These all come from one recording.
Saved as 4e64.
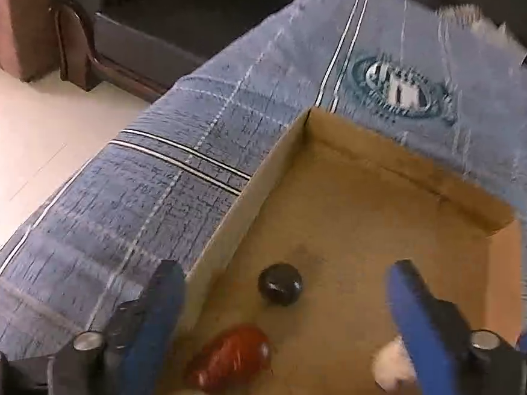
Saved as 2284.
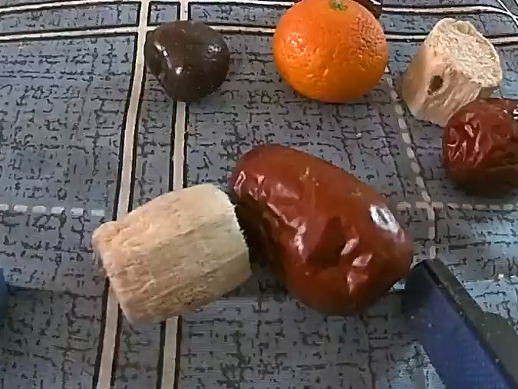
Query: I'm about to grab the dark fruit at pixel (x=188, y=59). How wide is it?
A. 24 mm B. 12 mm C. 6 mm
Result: A
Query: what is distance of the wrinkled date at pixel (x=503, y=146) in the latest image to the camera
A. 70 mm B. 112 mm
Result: B
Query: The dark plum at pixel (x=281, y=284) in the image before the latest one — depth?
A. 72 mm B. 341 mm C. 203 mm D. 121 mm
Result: C
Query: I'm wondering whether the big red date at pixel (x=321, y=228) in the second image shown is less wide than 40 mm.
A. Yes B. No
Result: A
